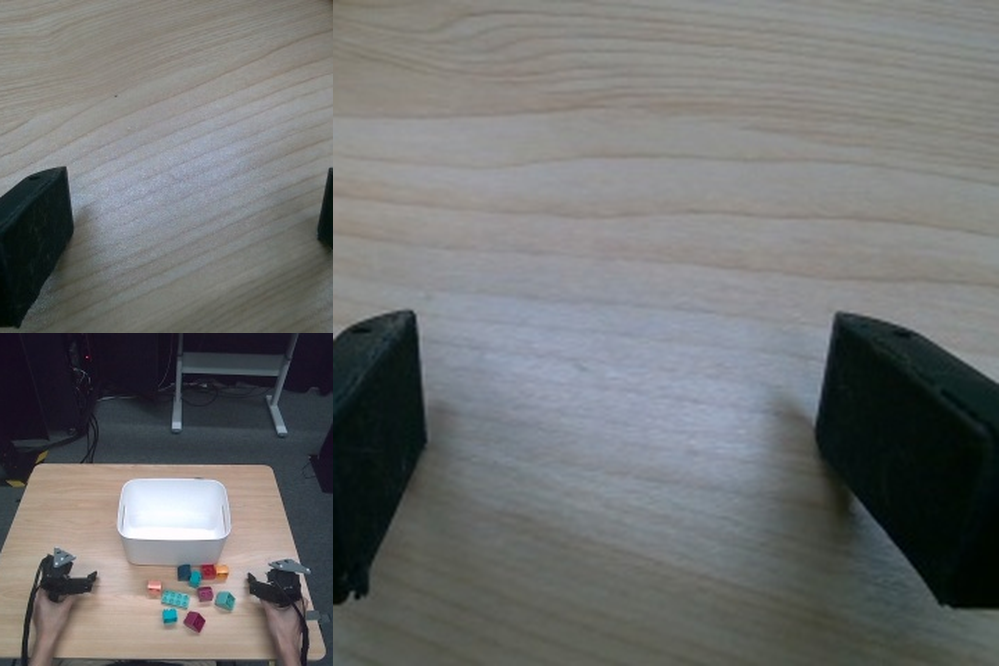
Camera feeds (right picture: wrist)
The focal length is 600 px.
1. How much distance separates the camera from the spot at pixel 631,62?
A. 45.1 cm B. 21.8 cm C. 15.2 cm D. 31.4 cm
C
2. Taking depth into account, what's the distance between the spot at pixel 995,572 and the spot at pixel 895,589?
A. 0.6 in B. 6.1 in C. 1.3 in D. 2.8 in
C
